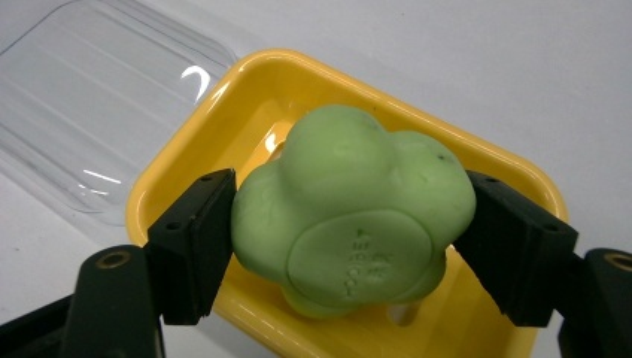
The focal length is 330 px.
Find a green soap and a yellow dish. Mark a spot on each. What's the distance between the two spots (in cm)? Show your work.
Green soap: pixel (354, 209), depth ≈ 6.8 cm
Yellow dish: pixel (277, 84), depth ≈ 13.3 cm
Difference in the image plane ≈ 5.1 cm
Depth difference = 13.3 - 6.8 = 6.5 cm
Distance = sqrt(difference in the image plane^2 + depth difference^2) = sqrt(5.1^2 + 6.5^2) = 8.3 cm
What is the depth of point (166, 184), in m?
0.111
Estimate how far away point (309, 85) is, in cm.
12.9
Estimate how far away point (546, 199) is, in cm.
10.5
